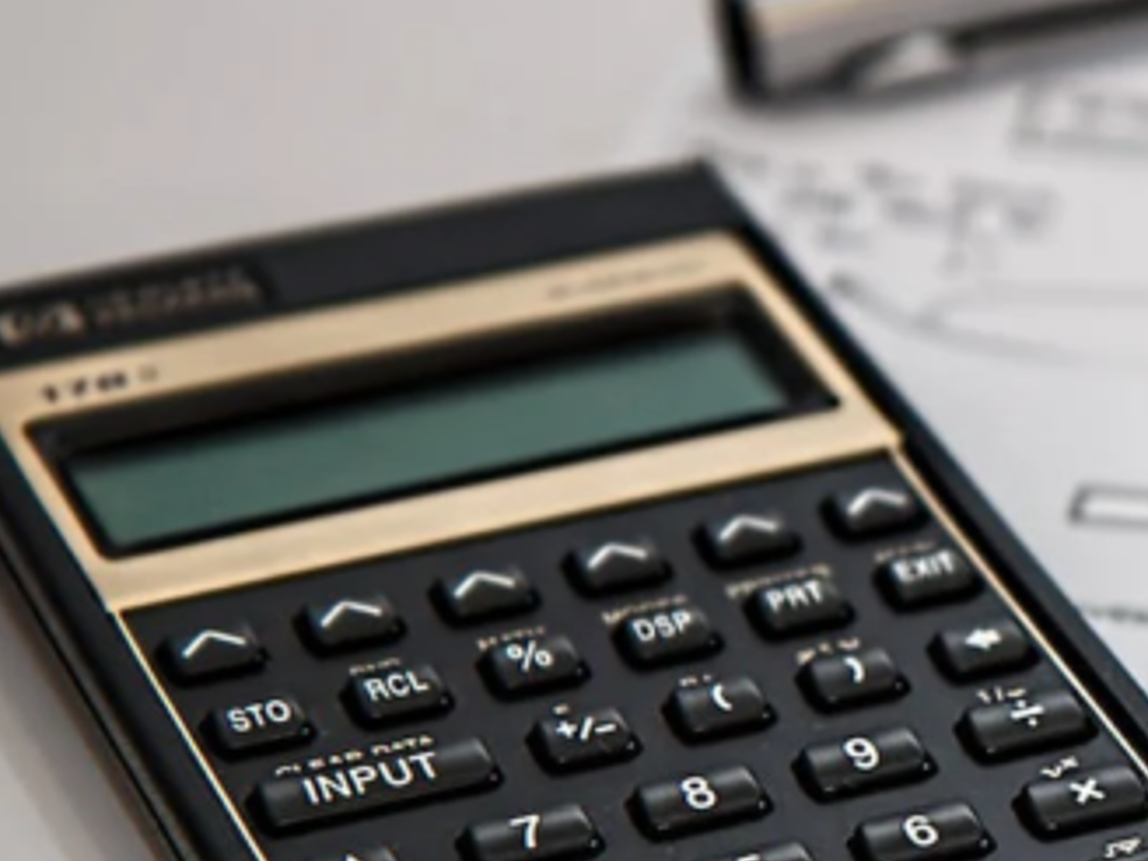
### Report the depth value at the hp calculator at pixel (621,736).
16.6 in

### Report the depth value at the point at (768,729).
16.7 in

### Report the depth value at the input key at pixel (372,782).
16.3 in

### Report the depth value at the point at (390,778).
16.3 in

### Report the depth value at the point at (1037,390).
19.6 in

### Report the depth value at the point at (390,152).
21.2 in

